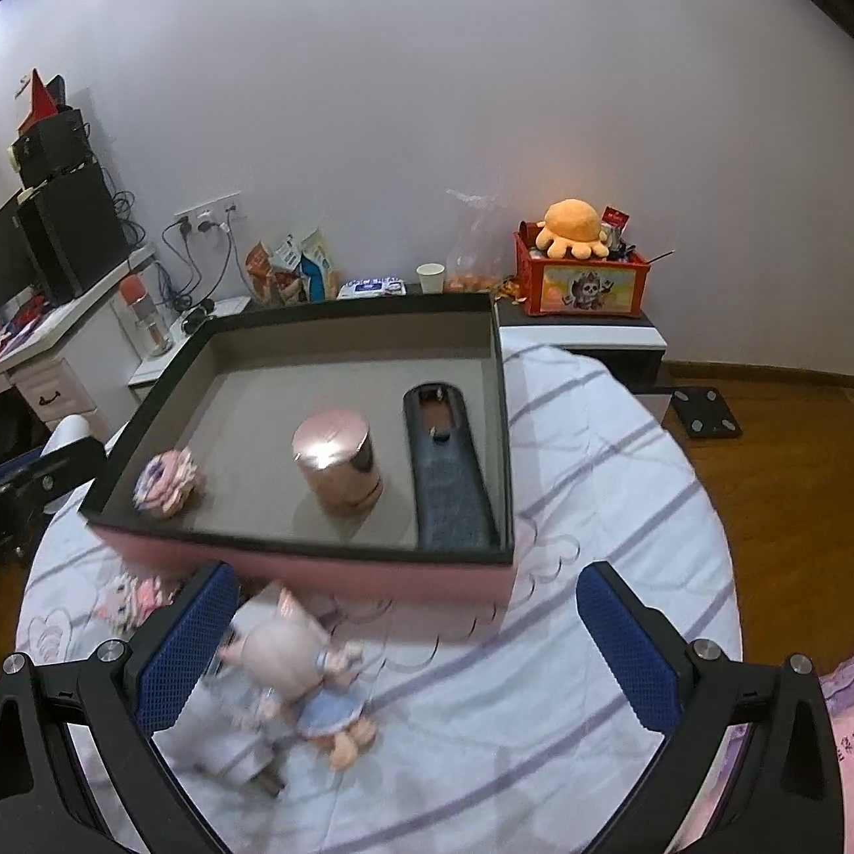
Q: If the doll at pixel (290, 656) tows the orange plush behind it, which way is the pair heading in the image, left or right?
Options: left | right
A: left
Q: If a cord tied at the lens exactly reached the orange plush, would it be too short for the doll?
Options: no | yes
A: no
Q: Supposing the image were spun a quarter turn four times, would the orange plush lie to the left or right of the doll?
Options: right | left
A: right
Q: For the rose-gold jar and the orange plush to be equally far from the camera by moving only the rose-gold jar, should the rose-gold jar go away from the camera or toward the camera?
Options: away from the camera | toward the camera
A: away from the camera
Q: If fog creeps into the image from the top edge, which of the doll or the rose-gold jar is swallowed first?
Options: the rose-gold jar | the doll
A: the rose-gold jar
